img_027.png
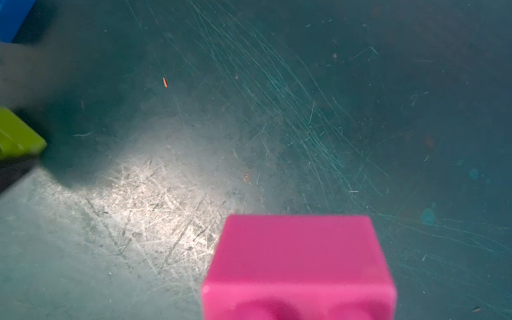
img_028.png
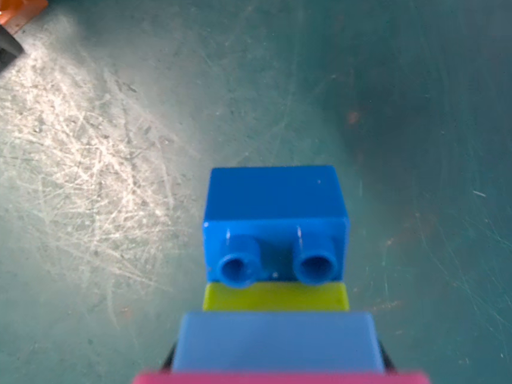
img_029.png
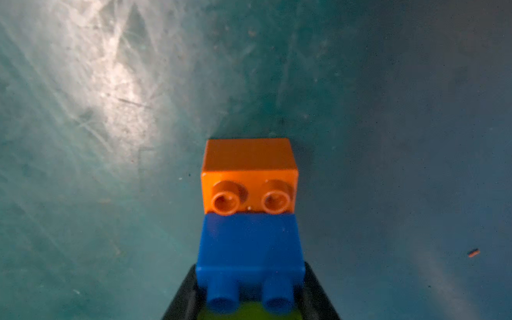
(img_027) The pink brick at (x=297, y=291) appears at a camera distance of 6.2 cm.
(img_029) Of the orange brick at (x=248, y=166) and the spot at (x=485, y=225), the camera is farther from the spot at (x=485, y=225).
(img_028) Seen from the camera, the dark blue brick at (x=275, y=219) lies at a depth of 9.1 cm.
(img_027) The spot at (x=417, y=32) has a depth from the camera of 19.0 cm.
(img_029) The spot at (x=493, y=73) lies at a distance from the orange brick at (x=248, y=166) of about 9.2 cm.
